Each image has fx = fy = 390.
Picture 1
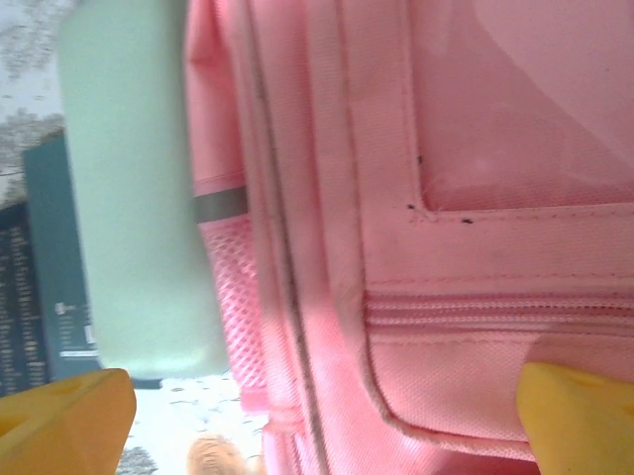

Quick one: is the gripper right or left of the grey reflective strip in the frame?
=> right
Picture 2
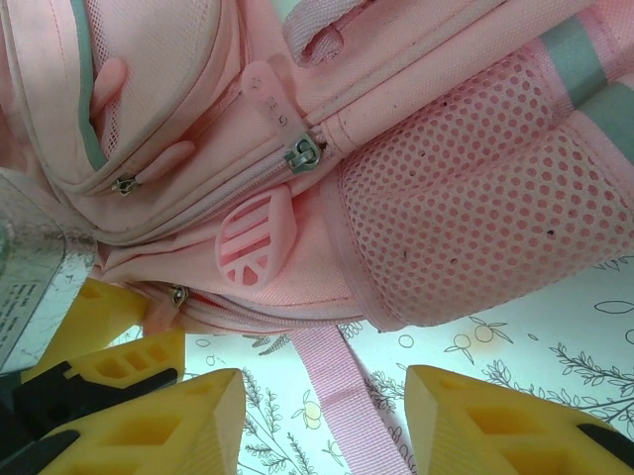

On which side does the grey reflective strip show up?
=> right
